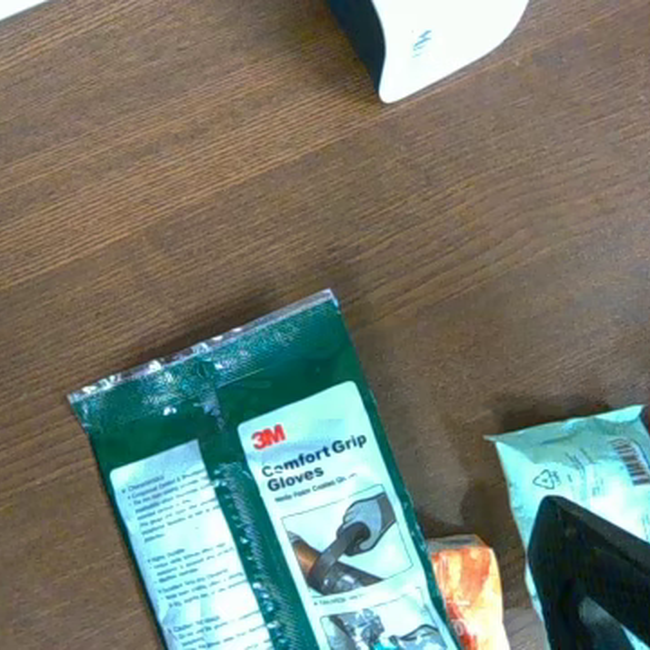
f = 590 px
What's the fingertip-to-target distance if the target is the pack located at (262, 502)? about 183 mm
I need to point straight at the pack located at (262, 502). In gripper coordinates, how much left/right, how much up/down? 8 mm to the right, 121 mm down
